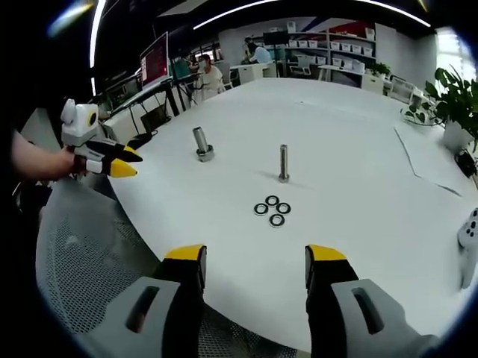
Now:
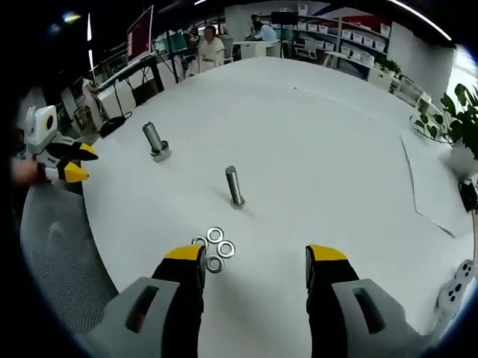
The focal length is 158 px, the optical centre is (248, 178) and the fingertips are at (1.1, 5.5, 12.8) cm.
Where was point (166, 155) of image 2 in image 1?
[211, 156]
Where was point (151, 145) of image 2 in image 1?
[199, 146]
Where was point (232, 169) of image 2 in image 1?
[285, 146]
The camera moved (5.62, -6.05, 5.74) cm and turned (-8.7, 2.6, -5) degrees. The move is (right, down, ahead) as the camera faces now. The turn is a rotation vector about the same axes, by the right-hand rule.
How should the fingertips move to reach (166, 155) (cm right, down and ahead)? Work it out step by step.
Match in image 1: (211, 156)
Lens distortion: too large to triangulate
Estimated depth ≈ 24.2 cm
Right of the camera ≈ -14.2 cm
Down from the camera ≈ -4.0 cm
Offset = (right, down, depth) - fingertips = (-14.2, -4.0, 24.2) - (1.1, 5.5, 12.8) = (-15.3, -9.5, 11.4) cm
If I closed now, would that point be between the fingertips? no
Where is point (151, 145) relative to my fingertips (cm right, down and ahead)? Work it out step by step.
Match in image 1: (199, 146)
Lens distortion: too large to triangulate
Estimated depth ≈ 21.8 cm
Right of the camera ≈ -15.8 cm
Down from the camera ≈ -5.5 cm
Offset = (right, down, depth) - fingertips = (-15.8, -5.5, 21.8) - (1.1, 5.5, 12.8) = (-16.9, -11.0, 9.0) cm
If I closed now, would that point be between the fingertips? no
